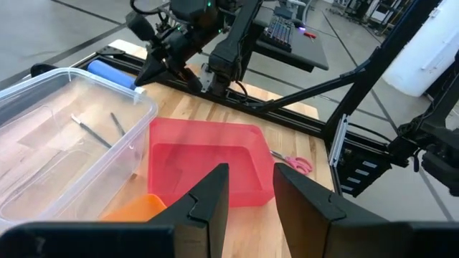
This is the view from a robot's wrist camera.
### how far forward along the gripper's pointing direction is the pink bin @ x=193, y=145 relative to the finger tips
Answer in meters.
Approximately 0.407 meters.

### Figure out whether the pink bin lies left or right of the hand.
Should be left.

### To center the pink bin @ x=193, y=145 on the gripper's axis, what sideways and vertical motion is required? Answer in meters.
It's 0.100 meters to the left and 0.164 meters down in the gripper's frame.

